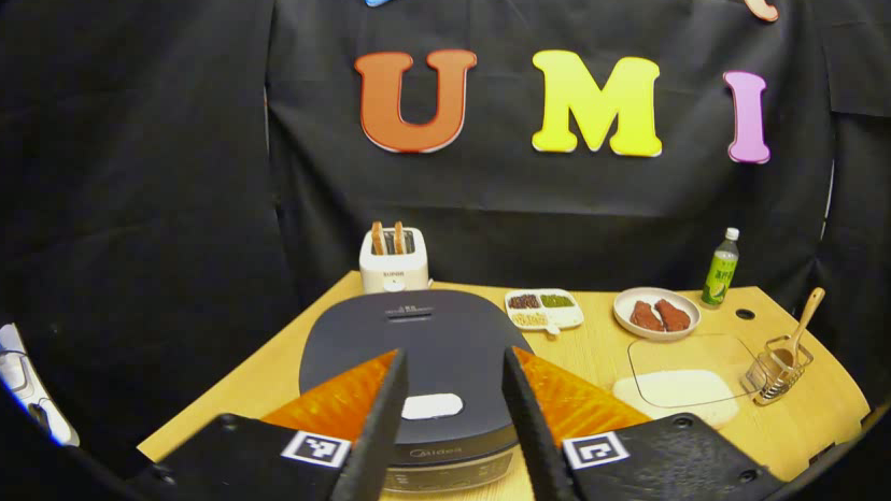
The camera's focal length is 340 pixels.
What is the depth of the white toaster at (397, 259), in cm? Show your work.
True span ≈ 12.6 cm
Opposite edges: (359, 262), (428, 257)
Span in pixels = sqrt((428 - 359)^2 + (262 - 257)^2) = 69 px
Depth = focal length * true span / span in pixels = 340 * 12.6 / 69 = 62.1 cm
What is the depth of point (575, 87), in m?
0.831
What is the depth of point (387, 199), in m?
0.921
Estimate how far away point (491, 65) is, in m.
0.840
